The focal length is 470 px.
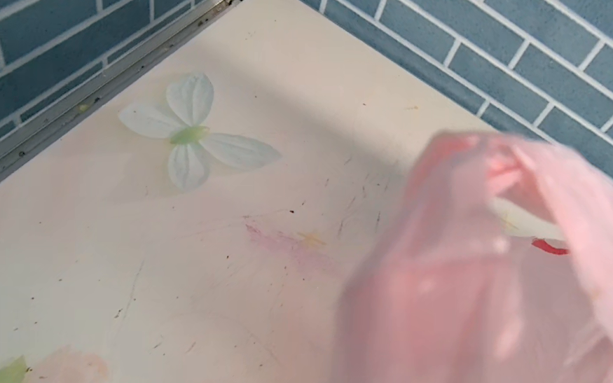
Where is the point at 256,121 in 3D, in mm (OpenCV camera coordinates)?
(-38, -55, 442)

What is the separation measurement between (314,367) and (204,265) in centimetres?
10.2

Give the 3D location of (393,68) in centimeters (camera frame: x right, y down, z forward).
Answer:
(10.1, -12.7, 53.2)

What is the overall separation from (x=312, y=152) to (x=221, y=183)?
85mm

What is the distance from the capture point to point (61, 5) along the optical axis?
1.386 ft

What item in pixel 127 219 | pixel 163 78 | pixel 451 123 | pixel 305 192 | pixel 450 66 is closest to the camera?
pixel 127 219

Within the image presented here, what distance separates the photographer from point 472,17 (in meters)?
0.492

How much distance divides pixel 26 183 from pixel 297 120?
0.664 feet

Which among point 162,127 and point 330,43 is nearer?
point 162,127

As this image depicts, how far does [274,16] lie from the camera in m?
0.531

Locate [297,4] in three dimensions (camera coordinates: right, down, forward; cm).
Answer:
(-0.3, -19.0, 55.2)

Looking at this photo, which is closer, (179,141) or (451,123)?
(179,141)

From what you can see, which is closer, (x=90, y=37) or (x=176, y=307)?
(x=176, y=307)

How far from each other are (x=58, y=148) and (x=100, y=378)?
0.537ft

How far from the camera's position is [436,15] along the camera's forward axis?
1.685ft

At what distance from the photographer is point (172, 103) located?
1.424ft

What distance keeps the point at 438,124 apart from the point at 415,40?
10.8 cm

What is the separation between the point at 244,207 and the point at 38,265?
13.0cm

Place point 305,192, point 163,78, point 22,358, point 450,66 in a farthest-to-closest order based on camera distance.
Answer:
point 450,66
point 163,78
point 305,192
point 22,358

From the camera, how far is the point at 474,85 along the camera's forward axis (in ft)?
1.756

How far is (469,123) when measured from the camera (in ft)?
1.678

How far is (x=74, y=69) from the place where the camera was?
0.471 metres

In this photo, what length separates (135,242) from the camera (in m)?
0.355
